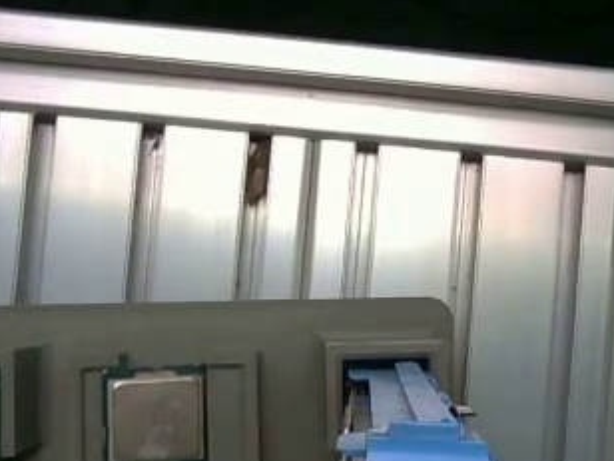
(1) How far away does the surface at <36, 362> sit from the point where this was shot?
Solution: ~11.0 inches
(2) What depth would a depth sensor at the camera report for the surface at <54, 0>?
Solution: ~46.2 inches
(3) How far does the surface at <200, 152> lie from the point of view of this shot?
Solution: ~11.9 inches
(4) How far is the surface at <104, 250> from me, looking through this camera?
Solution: ~11.8 inches
